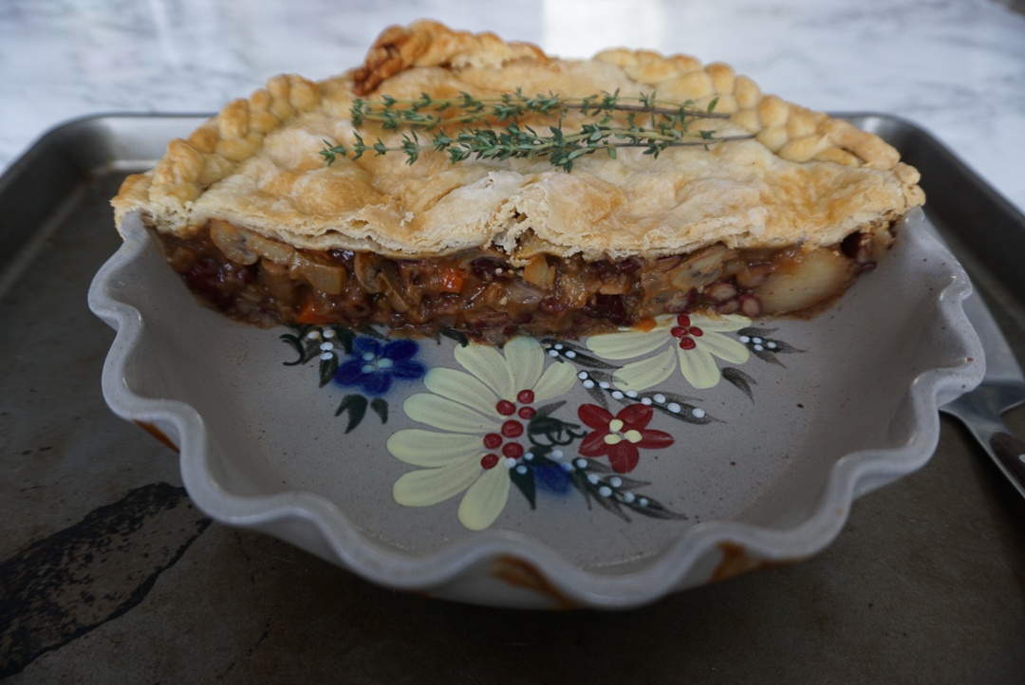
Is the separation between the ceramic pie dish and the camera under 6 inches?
no
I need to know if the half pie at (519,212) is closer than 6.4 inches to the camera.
no
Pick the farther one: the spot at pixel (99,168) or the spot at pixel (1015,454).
spot at pixel (99,168)
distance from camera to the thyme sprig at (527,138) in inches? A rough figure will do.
11
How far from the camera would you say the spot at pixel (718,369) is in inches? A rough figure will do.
11
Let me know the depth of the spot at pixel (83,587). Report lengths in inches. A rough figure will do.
9
